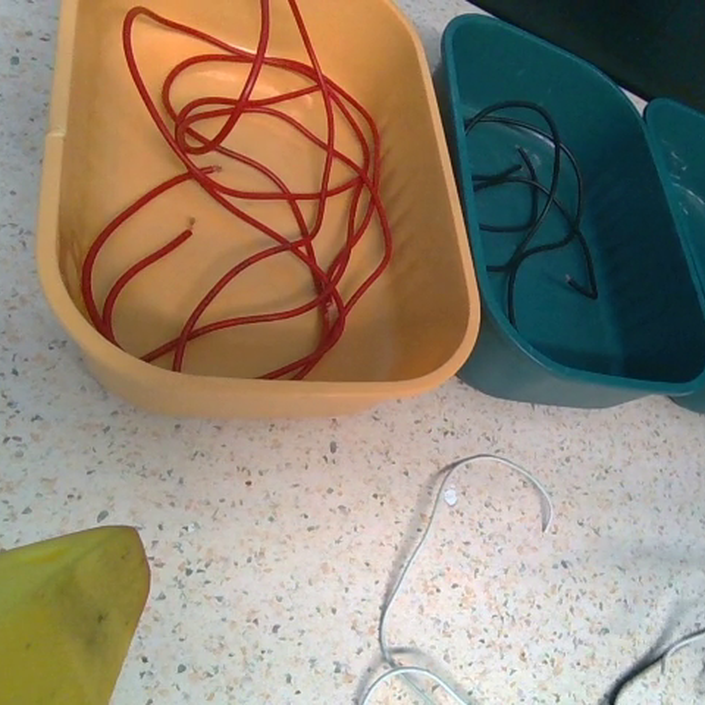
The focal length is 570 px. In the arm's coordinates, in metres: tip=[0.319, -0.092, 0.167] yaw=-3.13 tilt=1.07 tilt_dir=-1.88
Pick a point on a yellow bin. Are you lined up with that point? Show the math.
Yellow bin: pixel (410, 334)
Going straight down, the gripper lands at: (225, 619)
Error right in the image ≈ 0.060 m
Error up in the image ≈ 0.128 m
Image right, in the arm's axes = (cos(yaw), sin(yaw)) = (cos(-3.13), sin(-3.13)) = (-1.000, -0.012)
Image up, in the arm's axes = (-sin(yaw), cos(yaw)) = (0.012, -1.000)
Move = error right × image right + error up × image up = 0.060 × (-1.000, -0.012) + 0.128 × (0.012, -1.000) = (-0.058, -0.129) m
New position = tip + move = (0.319, -0.092) + (-0.058, -0.129) = (0.261, -0.221) m
Length of the move = √((-0.058)² + (-0.129)²) = 0.141 m
Lined up (within 0.02 m)? 0.141 ≥ 0.02, so no
